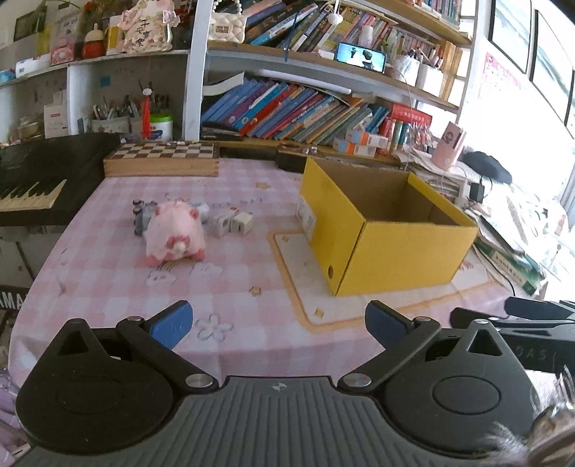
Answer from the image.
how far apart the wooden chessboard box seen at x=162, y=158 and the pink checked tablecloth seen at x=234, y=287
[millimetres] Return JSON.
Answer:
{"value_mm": 387}
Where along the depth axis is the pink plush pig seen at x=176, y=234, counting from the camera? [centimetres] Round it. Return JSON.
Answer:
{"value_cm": 28}
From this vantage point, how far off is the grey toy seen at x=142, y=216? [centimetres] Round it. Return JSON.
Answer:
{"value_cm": 37}
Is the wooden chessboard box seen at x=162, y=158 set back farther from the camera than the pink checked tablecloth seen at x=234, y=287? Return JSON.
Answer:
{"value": true}
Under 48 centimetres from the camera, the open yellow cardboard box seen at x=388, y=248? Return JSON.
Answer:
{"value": true}
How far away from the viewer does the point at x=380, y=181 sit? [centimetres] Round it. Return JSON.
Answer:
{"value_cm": 50}
